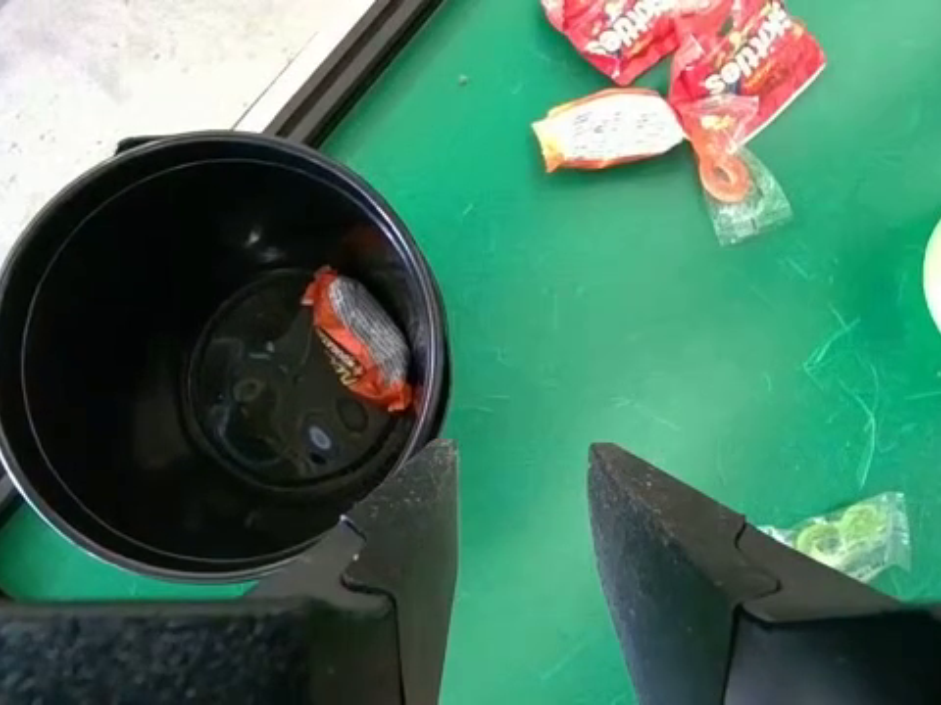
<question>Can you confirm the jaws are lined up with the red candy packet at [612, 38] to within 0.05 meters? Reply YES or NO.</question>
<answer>NO.</answer>
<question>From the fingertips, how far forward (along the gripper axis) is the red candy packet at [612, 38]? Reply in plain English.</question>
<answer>Projected onto the approach axis, the distance from the fingertips to the red candy packet at [612, 38] comes to 27.1 centimeters.</answer>
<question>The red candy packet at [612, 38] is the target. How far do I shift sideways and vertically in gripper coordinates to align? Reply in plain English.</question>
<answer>Aligning the claw with the red candy packet at [612, 38] in the tool frame takes 6.4 centimeters to the right and 10.0 centimeters up.</answer>
